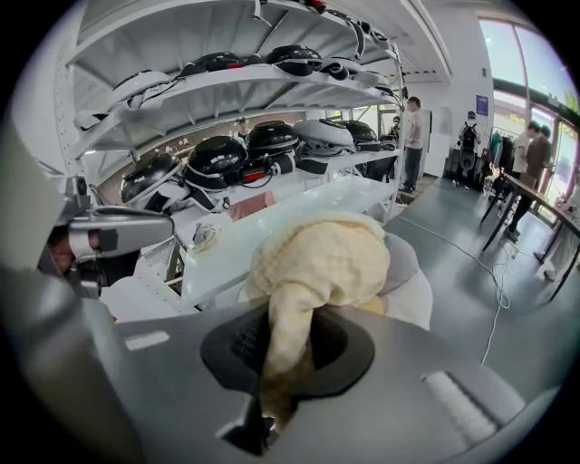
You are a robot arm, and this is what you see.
[request] please estimate depth for the spot at pixel [405, 222]
Use cm. Answer in a sentence.
[reply] The camera sees the spot at pixel [405, 222] at a depth of 126.4cm.
[request] I need the actual distance from the spot at pixel [178, 149] to the spot at pixel [377, 177], not the on-screen one. Use cm. Answer in a sentence.
[reply] In the real scene, the spot at pixel [178, 149] and the spot at pixel [377, 177] are separated by 554.9cm, point to point.
[request] the depth at the spot at pixel [332, 144]? Use cm. Answer in a sentence.
[reply] The spot at pixel [332, 144] has a depth from the camera of 68.6cm.
[request] The spot at pixel [276, 209] — depth? Use cm. Answer in a sentence.
[reply] Looking through the camera, the spot at pixel [276, 209] is about 116.4cm away.
[request] Does the spot at pixel [204, 207] lie farther from the camera than the spot at pixel [287, 109]?
[reply] No.
[request] When you look at this photo, can you tell me which of the two, the spot at pixel [377, 177] or the spot at pixel [178, 149], is positioned farther away from the camera that took it? Answer in a sentence.
[reply] Of the two, the spot at pixel [377, 177] and the spot at pixel [178, 149], the farther is the spot at pixel [178, 149].
